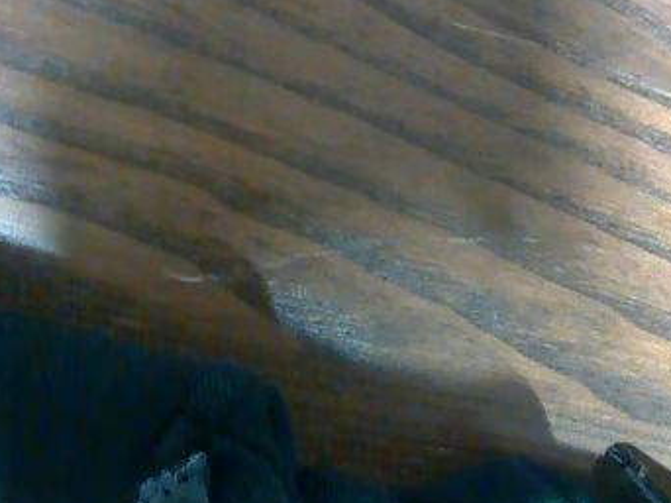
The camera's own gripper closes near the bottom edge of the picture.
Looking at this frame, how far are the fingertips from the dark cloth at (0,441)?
Approximately 66 mm

